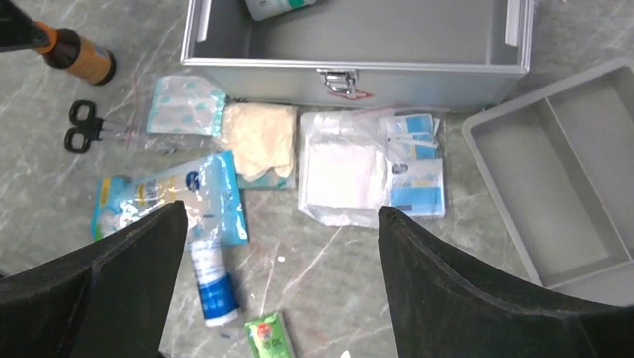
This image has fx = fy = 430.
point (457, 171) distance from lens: 397 mm
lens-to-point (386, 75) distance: 311 mm
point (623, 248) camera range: 343 mm
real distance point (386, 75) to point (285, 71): 75 mm
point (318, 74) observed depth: 310 mm
